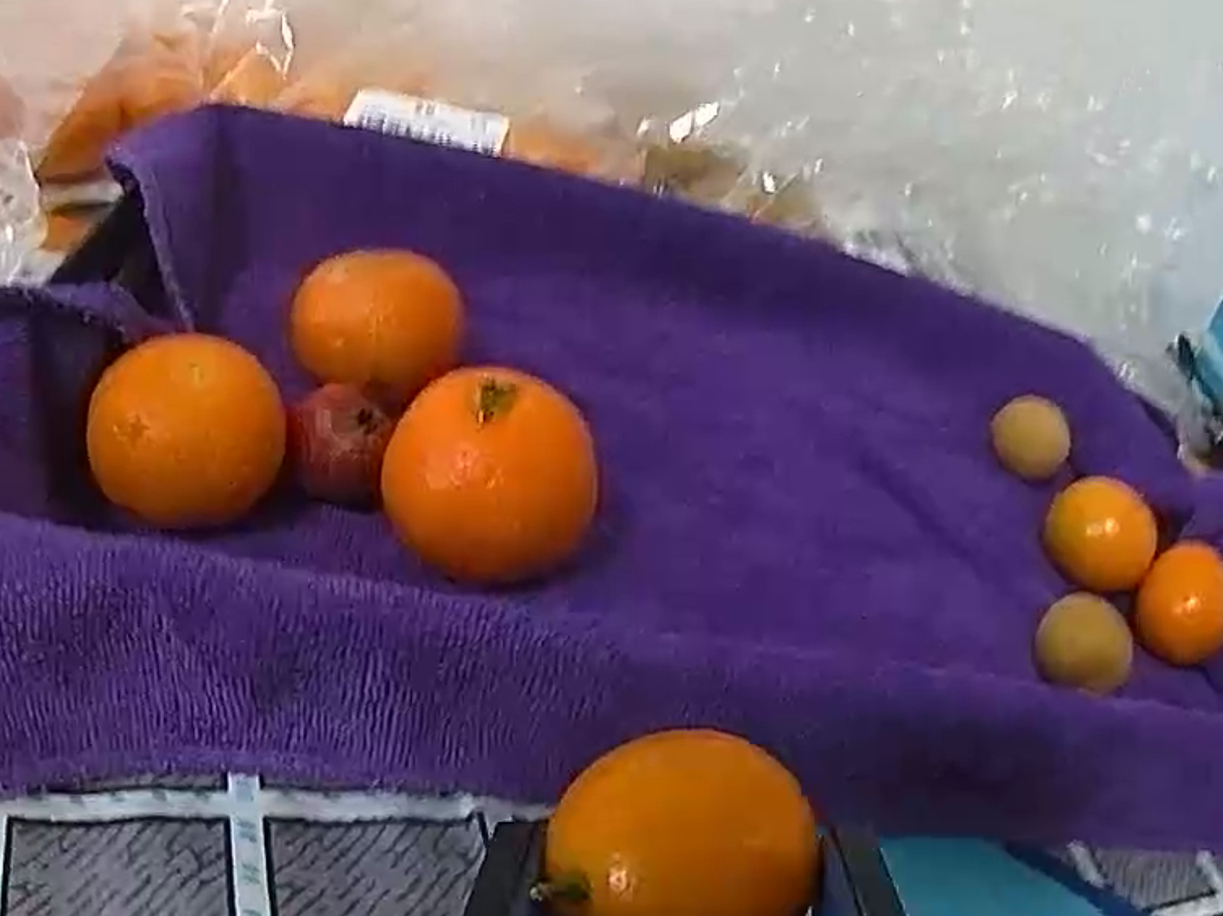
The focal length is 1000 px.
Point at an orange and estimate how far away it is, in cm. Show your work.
Location: (683, 860)
Opposite edges: (546, 834), (816, 878)
Apparent size = √((816 − 546)² + (878 − 834)²) = 274 px
Actual size ≈ 3.1 cm
Distance = focal length × actual size ÷ apparent size = 1000 × 3.1 ÷ 274 = 11.3 cm
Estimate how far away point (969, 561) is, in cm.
26.7
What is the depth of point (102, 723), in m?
0.132
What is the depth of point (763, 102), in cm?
37.3
